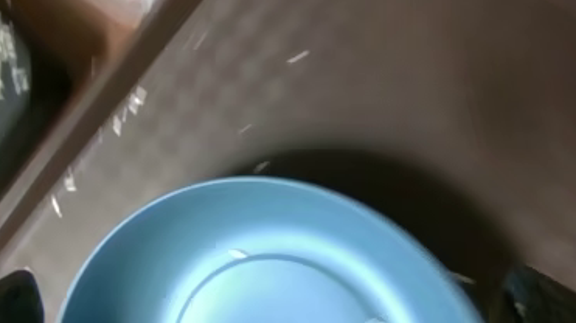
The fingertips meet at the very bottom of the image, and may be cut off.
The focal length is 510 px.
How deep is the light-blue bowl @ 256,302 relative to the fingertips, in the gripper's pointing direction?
approximately 5.1 inches
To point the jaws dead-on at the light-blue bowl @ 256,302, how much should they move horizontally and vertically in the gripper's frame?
0.1 inches to the left / 4.7 inches down
